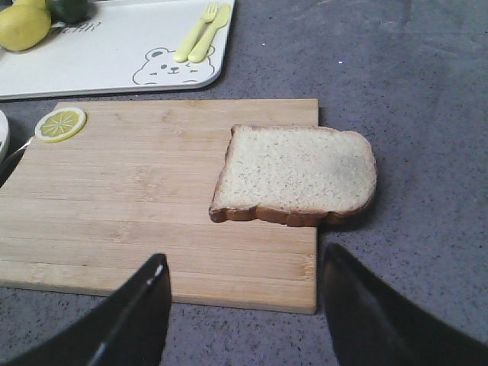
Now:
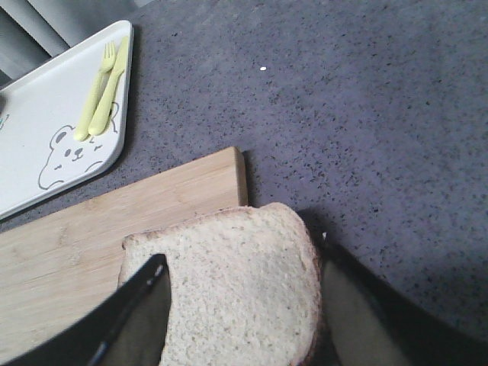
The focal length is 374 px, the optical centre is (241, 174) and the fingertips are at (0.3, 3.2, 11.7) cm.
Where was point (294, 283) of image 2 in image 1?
[359, 173]
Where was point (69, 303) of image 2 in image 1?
[172, 157]
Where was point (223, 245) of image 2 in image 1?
[311, 145]
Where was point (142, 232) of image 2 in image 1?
[248, 125]
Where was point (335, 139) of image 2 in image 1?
[386, 118]
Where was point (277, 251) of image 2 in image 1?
[350, 156]
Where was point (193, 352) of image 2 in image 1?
[285, 192]
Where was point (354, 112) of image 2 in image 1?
[402, 106]
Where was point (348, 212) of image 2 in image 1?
[387, 157]
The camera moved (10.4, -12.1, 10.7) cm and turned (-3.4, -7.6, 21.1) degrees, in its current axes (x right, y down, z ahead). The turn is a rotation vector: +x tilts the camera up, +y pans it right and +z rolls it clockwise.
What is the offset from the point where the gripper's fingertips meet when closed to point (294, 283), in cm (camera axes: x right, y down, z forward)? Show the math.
In image 1: (359, 173)
Lens distortion: small
Corrected for the turn = (359, 173) rotated by (3.4, 7.6, -21.1) degrees = (403, 96)
Disparity in y = 96 - 283 = -187 px
Pixels from centre = 96 - 174 = -78 px
Depth = (focal length * move down - pixels from centre * move ahead) / disparity = (374 * (-12.1) - (-78) * 10.7) / (-187) = (-4525.4 - (-834.6)) / (-187) = -3690.8 / (-187) = 19.7 cm
Right of the camera = (x - centre x) * depth / focal length = (294 - 241) * 19.7 / 374 = 2.8 cm
Down from the camera = (y - centre y) * depth / focal length = (283 - 174) * 19.7 / 374 = 5.7 cm
From the fingertips = (right, down, depth) - fingertips = (2.8, 5.7, 19.7) - (0.3, 3.2, 11.7) = (2.5, 2.5, 8.0) cm
If I closed now, would that point be between the fingertips? no
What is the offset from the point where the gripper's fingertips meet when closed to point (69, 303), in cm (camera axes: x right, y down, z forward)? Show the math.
In image 1: (172, 157)
Lens distortion: small
Corrected for the turn = (172, 157) rotated by (3.4, 7.6, -21.1) degrees = (216, 152)
Disparity in y = 152 - 303 = -151 px
Pixels from centre = 152 - 174 = -22 px
Depth = (focal length * move down - pixels from centre * move ahead) / disparity = (374 * (-12.1) - (-22) * 10.7) / (-151) = (-4525.4 - (-235.4)) / (-151) = -4290 / (-151) = 28.4 cm
Right of the camera ≈ -12.9 cm
Down from the camera ≈ 9.7 cm
From the fingertips = (right, down, depth) - fingertips = (-12.9, 9.7, 28.4) - (0.3, 3.2, 11.7) = (-13.2, 6.5, 16.7) cm
If I closed now, would that point be between the fingertips? no
